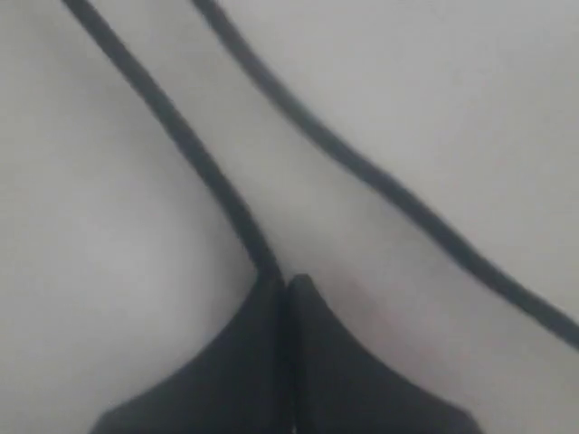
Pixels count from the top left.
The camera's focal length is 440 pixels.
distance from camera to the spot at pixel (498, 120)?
~0.147 m.
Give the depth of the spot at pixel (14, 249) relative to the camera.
~0.132 m.
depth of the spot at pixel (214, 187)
~0.138 m.
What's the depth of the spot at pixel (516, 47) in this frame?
~0.154 m.
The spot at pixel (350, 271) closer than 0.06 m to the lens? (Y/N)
N.
